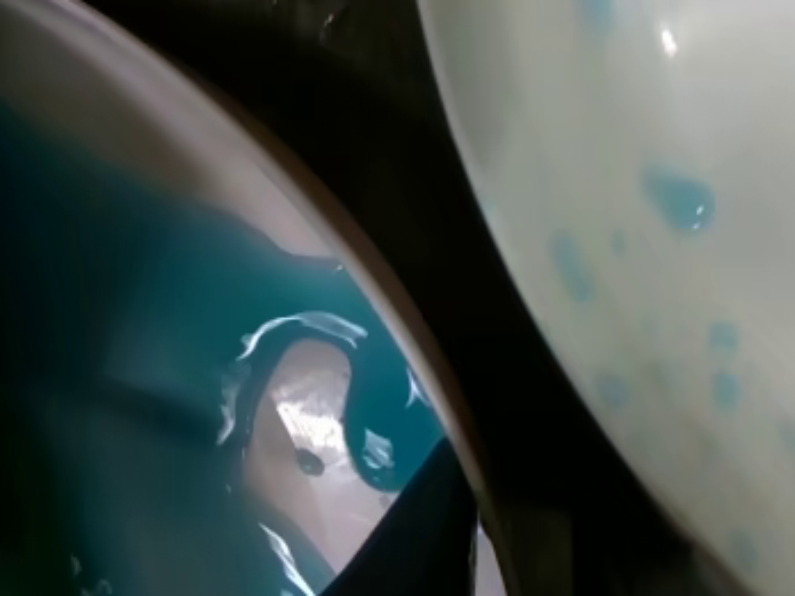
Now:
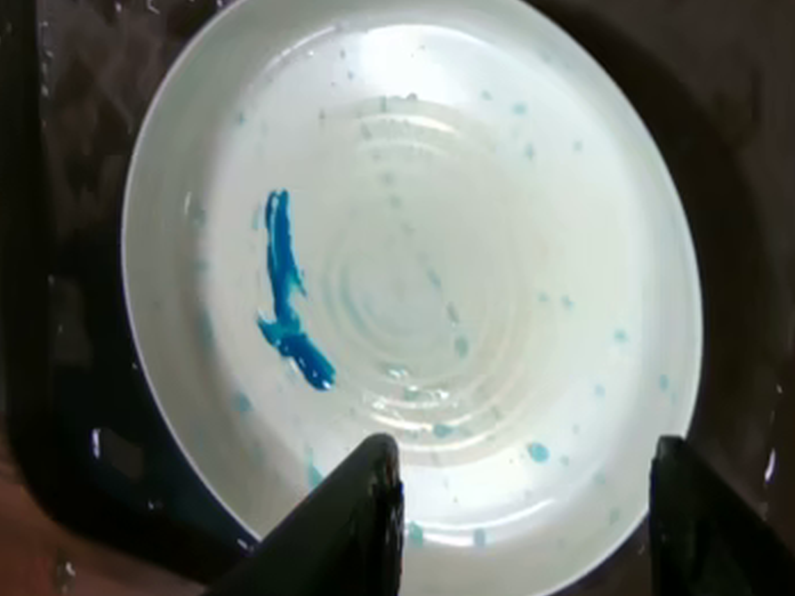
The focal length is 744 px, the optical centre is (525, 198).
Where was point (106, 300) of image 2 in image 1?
out of view
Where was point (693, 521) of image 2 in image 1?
on the gripper
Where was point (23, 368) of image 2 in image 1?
out of view
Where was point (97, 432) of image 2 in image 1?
out of view
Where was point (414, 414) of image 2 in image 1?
out of view
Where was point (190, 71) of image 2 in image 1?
out of view
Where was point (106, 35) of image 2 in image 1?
out of view
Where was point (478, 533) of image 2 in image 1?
out of view
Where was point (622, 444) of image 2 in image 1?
out of view
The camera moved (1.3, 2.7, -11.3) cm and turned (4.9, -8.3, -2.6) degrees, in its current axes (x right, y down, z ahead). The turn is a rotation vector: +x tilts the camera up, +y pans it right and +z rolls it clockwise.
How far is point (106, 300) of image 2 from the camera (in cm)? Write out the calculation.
In image 1: out of view, so can't triangulate
Depth by eye ≈ 27.8 cm
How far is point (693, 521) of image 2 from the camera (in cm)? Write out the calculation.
In image 1: it moves with the camera, so can't triangulate
Depth by eye ≈ 7.1 cm
